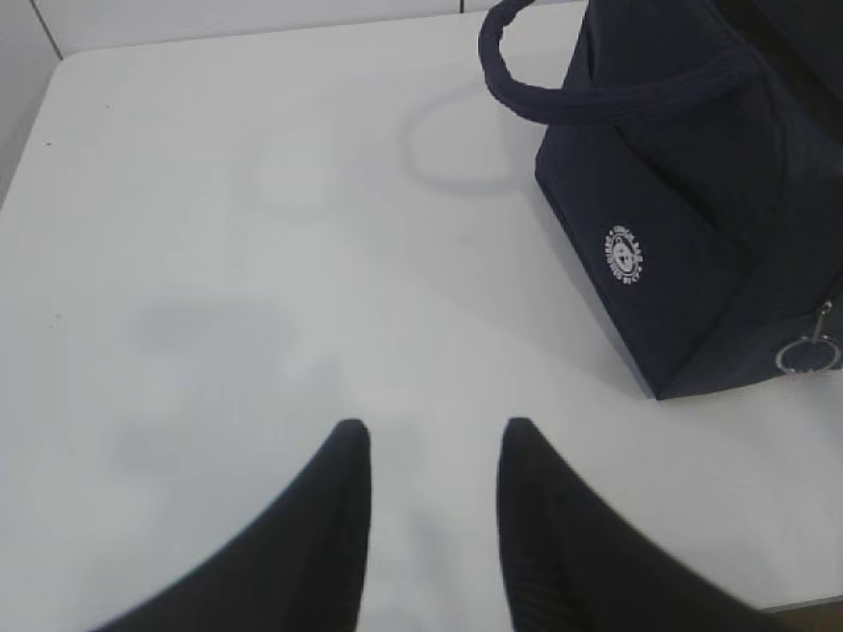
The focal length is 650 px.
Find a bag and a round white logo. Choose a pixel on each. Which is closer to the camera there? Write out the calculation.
Bag: pixel (689, 163), depth ≈ 32.6 cm
Round white logo: pixel (625, 257), depth ≈ 40.0 cm
Depths: 32.6 < 40.0
Closer: bag
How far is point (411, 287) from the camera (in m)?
0.47
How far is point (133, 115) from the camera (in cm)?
60.6
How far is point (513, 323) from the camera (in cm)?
44.1
